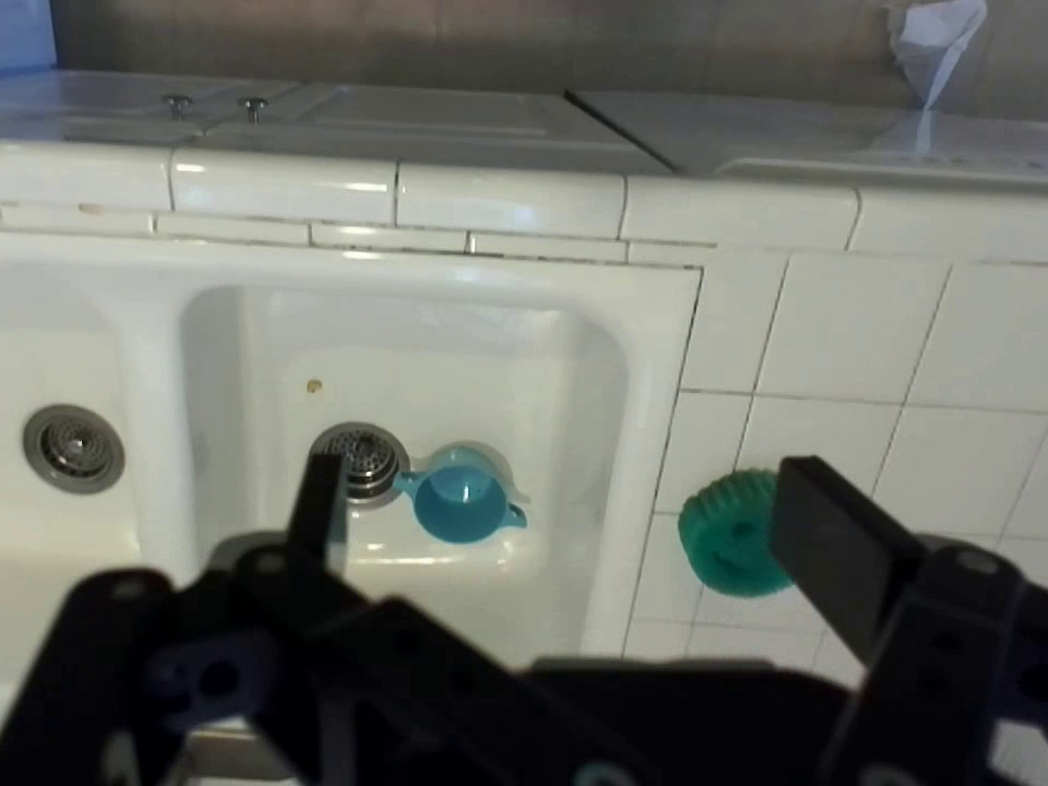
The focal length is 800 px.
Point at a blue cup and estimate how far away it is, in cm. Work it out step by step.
Position in the image: (456, 492)
Edges: (433, 456), (482, 538)
Apparent size = sqrt((482 - 433)**2 + (538 - 456)**2) = 96 px
Physical size ~ 10.4 cm
Depth = focal length * physical size / apparent size = 800 * 10.4 / 96 = 86.7 cm
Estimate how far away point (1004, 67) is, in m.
1.287
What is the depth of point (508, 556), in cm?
89.4
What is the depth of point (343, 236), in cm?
56.1
